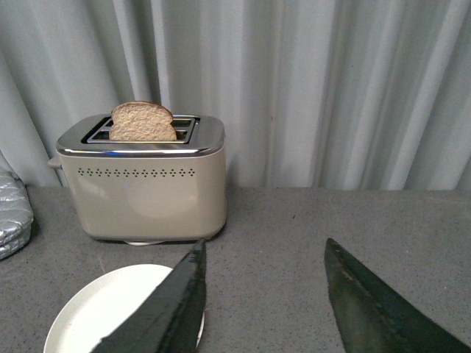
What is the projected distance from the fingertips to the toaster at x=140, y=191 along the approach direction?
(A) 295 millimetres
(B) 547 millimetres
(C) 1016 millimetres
(A)
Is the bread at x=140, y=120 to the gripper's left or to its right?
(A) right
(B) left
(B)
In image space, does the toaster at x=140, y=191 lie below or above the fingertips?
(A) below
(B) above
(B)
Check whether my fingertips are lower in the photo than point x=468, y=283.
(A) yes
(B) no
(B)
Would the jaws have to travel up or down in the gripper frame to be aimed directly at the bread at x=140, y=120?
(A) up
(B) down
(B)
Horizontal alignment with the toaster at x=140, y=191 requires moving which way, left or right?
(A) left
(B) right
(A)
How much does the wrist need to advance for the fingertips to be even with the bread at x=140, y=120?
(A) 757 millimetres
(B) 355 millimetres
(B)
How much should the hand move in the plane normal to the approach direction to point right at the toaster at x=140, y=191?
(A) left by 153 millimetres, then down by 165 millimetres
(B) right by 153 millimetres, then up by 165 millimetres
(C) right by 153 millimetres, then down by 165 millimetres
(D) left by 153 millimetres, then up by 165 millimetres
(A)
